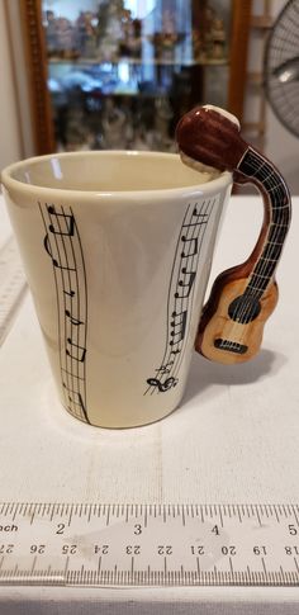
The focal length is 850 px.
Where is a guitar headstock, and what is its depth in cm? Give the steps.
Location: (210, 137)
Edges: (181, 118), (241, 157)
Apparent size = √((241 − 181)² + (157 − 118)²) = 72 px
Physical size ≈ 2.7 cm
Depth = focal length × physical size / apparent size = 850 × 2.7 / 72 = 31.9 cm
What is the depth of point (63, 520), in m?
0.30
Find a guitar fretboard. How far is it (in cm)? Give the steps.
Location: (275, 214)
Edges: (261, 296), (262, 156)
Apparent size = √((262 − 261)² + (296 − 156)²) = 140 px
Physical size ≈ 5.6 cm
Depth = focal length × physical size / apparent size = 850 × 5.6 / 140 = 34.0 cm
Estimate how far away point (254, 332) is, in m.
0.36
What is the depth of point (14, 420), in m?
0.35
